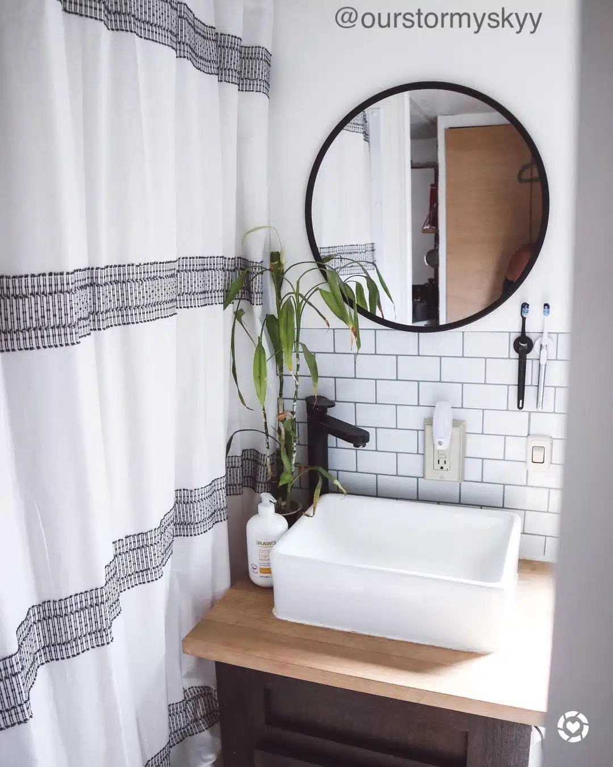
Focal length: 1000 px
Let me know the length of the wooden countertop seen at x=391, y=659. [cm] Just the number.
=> 56.5
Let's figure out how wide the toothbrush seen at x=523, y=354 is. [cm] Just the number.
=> 1.3
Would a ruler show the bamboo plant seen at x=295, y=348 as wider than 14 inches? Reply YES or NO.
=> NO
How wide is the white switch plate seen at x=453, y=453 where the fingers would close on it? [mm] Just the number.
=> 74
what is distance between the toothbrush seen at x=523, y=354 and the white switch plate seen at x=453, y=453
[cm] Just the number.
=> 22.3
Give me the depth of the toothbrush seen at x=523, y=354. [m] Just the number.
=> 1.745
